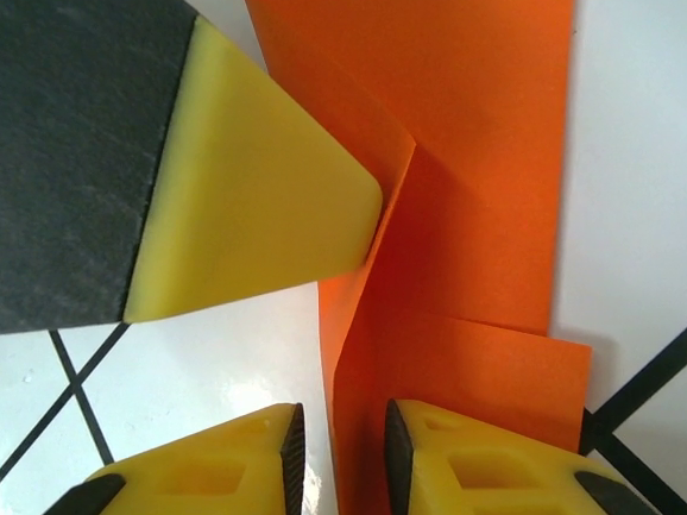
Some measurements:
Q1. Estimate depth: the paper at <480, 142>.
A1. 3.9 inches

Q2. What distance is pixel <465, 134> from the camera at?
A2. 4.0 inches

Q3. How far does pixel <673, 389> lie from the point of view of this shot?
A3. 3.1 inches

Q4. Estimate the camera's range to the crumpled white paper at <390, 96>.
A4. No crumpled white paper visible

